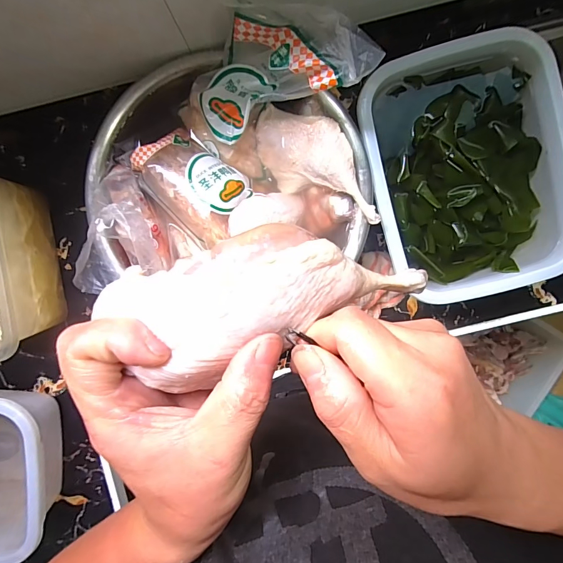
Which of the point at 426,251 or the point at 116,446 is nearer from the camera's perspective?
the point at 116,446

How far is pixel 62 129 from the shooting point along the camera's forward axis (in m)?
0.540

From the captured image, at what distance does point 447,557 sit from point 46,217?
61.4cm

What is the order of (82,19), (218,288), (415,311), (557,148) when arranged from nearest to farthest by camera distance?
(218,288)
(82,19)
(557,148)
(415,311)

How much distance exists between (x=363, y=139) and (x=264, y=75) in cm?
14.9

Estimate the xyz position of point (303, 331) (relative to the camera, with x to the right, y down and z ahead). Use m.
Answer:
(0.010, 0.023, 0.168)

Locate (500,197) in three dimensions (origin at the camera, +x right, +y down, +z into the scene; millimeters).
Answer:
(294, -112, 488)

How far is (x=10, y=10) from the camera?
0.322 meters

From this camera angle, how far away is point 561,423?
44.75 inches

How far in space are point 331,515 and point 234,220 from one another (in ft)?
1.057

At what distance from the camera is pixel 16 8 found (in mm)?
322

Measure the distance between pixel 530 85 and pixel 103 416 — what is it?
0.586 m

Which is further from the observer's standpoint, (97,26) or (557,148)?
(557,148)

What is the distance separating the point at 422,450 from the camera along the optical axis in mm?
141

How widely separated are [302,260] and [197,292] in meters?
0.047

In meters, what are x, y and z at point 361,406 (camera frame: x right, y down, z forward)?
(0.033, 0.052, 0.153)

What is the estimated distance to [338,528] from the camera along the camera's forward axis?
220 millimetres

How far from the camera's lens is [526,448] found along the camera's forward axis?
0.571 feet

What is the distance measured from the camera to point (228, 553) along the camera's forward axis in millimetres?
227

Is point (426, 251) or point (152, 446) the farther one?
point (426, 251)

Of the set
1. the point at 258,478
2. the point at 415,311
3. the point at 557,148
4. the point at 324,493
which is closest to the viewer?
the point at 324,493

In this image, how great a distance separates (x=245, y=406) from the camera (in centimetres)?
15.5

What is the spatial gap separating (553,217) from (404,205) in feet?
0.672
